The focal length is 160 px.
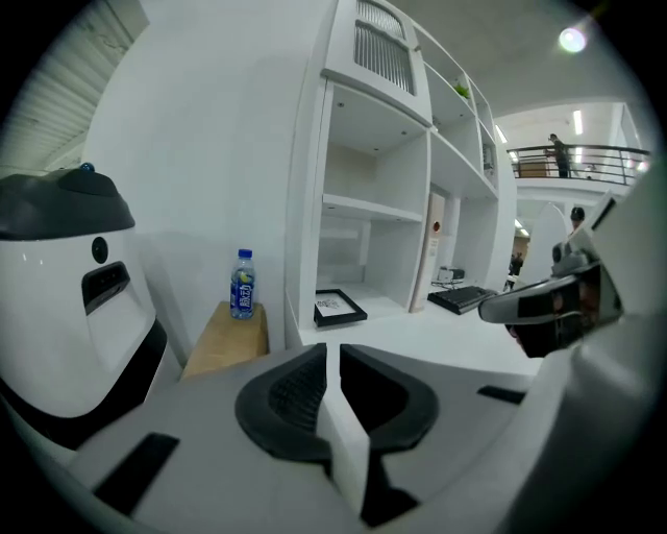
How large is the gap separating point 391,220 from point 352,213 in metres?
0.131

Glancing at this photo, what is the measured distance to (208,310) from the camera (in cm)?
51.4

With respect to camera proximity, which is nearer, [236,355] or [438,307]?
[236,355]

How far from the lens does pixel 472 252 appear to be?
2.473 feet

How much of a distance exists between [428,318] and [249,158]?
75.2 cm

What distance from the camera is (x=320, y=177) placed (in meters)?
0.240

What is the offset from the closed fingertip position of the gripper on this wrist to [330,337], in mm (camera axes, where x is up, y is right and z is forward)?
(-83, -12, 179)

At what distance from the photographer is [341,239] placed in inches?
24.43

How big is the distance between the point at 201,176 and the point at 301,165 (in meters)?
0.420

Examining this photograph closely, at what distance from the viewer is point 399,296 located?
422mm

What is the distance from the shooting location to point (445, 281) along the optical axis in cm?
77.8

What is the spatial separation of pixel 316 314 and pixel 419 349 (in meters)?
0.218

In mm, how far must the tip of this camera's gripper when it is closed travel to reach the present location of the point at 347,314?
219

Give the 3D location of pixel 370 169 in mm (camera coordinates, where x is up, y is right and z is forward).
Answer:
(377, 144, 542)

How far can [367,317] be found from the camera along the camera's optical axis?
0.328 meters

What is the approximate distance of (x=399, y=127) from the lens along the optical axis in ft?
1.011

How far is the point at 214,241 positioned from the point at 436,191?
1.052m

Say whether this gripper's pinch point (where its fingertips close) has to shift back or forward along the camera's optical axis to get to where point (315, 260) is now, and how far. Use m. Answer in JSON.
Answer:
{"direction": "forward", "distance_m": 0.166}

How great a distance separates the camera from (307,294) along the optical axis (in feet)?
0.940

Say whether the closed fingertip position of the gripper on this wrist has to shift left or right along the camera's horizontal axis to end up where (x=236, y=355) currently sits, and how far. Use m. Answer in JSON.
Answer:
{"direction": "left", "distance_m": 0.226}

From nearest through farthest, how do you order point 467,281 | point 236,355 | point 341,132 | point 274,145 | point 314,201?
point 314,201
point 236,355
point 341,132
point 274,145
point 467,281

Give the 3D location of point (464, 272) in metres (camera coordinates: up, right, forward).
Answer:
(-0.035, 0.806, 0.802)

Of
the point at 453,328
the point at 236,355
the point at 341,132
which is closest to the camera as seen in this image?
the point at 236,355

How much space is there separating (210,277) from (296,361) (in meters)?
0.597

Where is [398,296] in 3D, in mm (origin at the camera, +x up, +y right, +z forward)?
(-85, 188, 427)

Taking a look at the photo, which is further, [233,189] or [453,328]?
[233,189]

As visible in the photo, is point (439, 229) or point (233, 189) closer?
point (439, 229)
